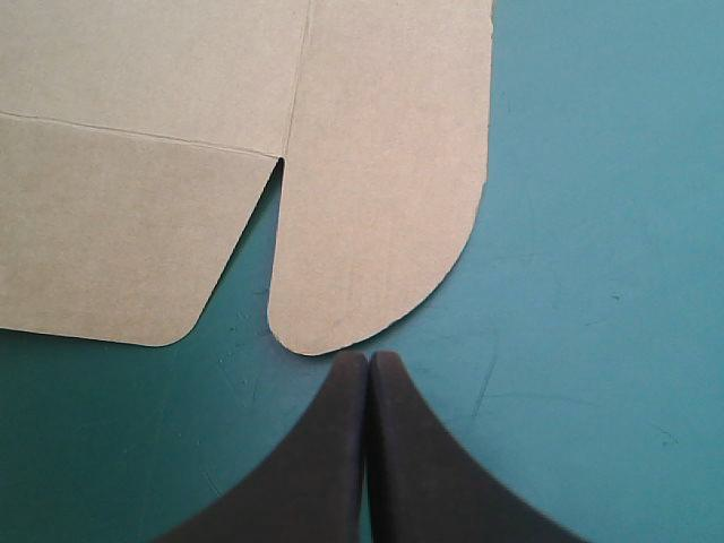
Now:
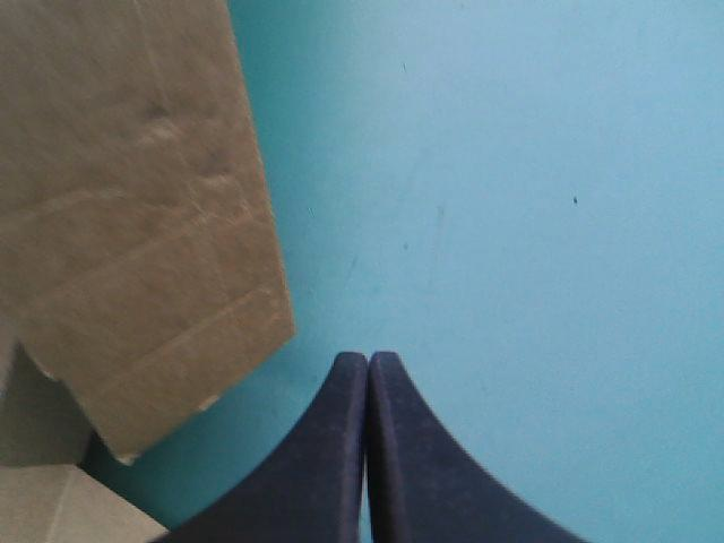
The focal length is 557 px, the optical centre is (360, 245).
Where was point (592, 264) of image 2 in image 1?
out of view
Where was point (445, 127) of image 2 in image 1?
out of view
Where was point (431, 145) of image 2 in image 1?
out of view
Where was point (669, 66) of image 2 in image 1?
out of view
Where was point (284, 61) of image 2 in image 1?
out of view
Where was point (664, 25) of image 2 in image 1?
out of view
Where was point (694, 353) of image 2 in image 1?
out of view
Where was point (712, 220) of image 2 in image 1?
out of view
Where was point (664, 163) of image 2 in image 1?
out of view
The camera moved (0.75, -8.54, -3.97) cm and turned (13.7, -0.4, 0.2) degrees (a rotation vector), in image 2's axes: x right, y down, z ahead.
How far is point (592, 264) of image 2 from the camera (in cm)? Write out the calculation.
In image 1: out of view, so can't triangulate
Depth ≈ 37.4 cm
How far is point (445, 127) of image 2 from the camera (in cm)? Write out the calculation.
In image 1: out of view, so can't triangulate
Depth ≈ 43.8 cm
